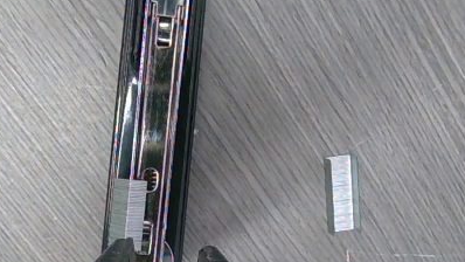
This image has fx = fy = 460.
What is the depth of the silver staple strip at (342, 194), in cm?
21.5
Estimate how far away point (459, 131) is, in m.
0.208
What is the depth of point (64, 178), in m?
0.203
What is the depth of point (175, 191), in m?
0.183
